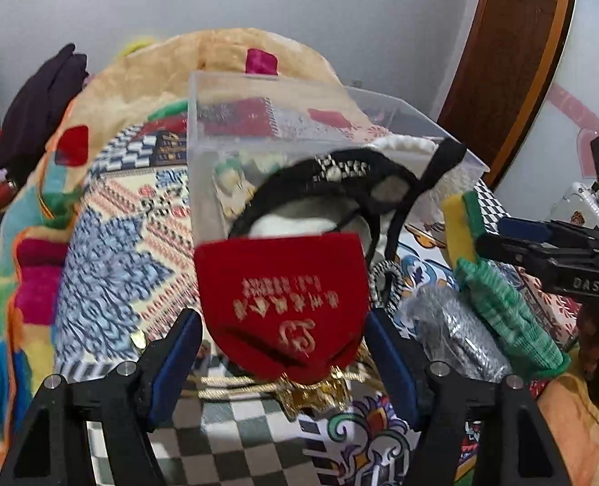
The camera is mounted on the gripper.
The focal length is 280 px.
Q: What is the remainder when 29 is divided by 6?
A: The remainder is 5, because 6 multiplied by 4 is 24 and 29 minus 24 is 5.
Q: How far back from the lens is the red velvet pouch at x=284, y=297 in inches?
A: 4.3
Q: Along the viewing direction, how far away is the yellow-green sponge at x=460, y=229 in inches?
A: 7.8
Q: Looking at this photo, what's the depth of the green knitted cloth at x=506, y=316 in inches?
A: 4.9
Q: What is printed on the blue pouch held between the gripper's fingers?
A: The pouch is red, with gold-coloured writing and an emblem.
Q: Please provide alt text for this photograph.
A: A robotic gripper holds a small red pouch in front of a clear plastic container on a patterned bed covering.
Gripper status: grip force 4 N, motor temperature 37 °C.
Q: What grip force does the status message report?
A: 4 N.
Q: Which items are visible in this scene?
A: A red pouch, a clear container, a black strap-like item, a sponge, a green cloth, patterned fabrics and gripper fingers.
